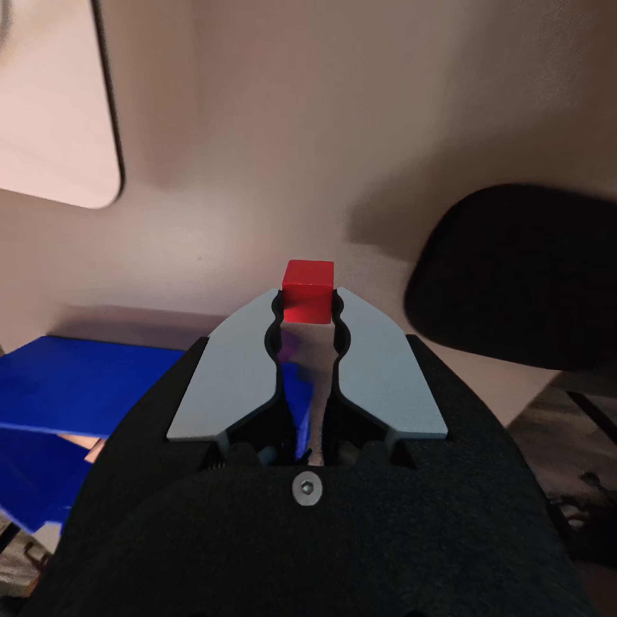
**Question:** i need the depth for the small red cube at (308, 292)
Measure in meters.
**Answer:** 0.125 m.

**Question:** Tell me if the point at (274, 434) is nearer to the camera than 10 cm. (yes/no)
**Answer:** Yes.

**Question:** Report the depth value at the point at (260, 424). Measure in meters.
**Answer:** 0.069 m.

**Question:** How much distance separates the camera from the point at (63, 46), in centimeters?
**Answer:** 14.4 cm.

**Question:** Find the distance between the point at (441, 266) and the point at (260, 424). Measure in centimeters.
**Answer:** 16.4 cm.

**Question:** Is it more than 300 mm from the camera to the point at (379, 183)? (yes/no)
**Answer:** No.

